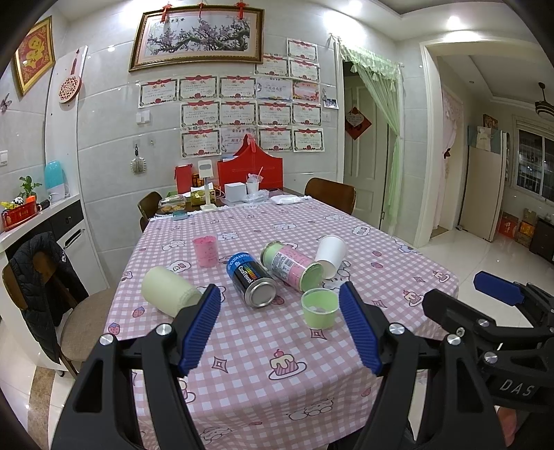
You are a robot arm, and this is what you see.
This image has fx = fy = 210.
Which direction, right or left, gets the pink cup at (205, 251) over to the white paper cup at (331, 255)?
right
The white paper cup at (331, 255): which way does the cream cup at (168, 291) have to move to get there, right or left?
right
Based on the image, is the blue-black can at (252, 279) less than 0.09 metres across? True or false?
true
